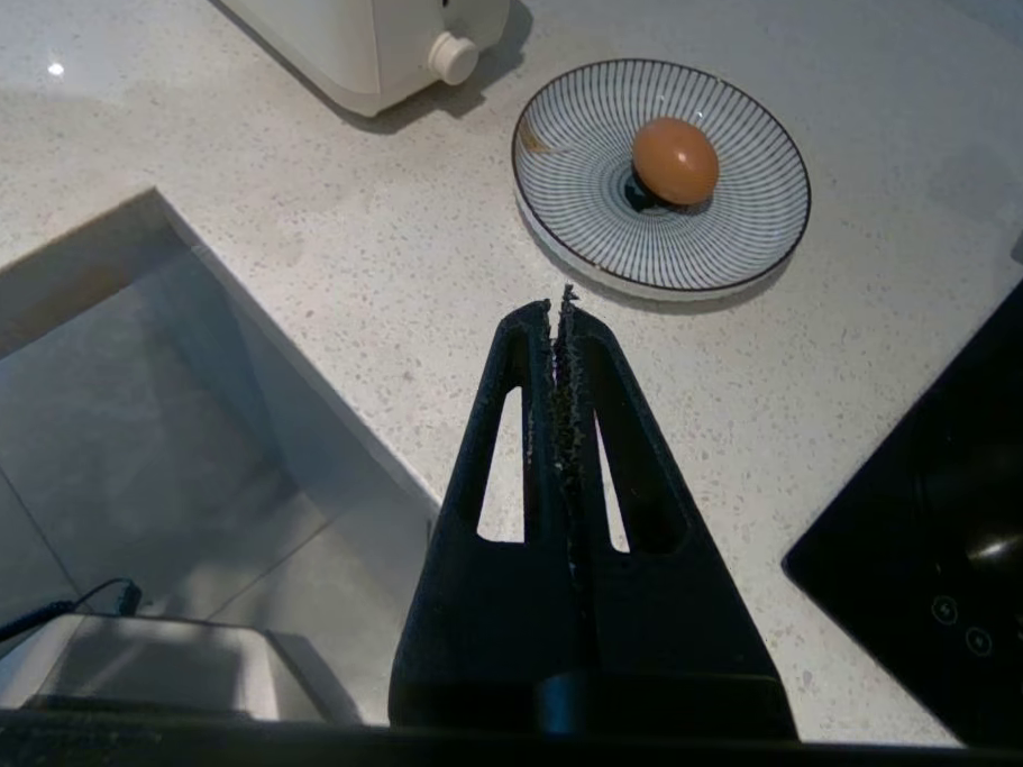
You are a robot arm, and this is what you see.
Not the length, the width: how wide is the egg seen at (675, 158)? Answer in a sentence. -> A gripper closing on the egg seen at (675, 158) needs an opening of about 0.054 m.
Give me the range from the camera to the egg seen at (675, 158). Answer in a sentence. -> Relative to the camera, the egg seen at (675, 158) sits at a depth of 0.413 m.
